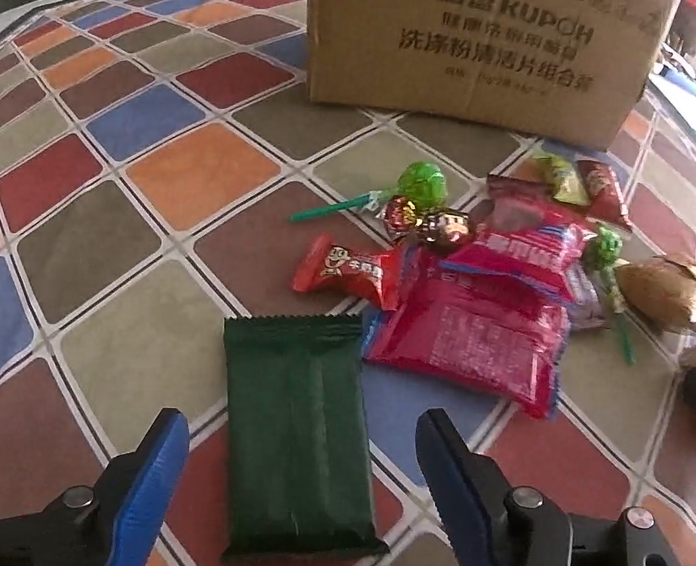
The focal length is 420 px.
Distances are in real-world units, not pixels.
pixel [595, 325] distance from pixel [194, 168] ... 223mm.
point-to-point distance pixel [221, 133]–pixel [86, 405] ... 171mm.
lens-to-pixel [595, 325] distance ... 178mm.
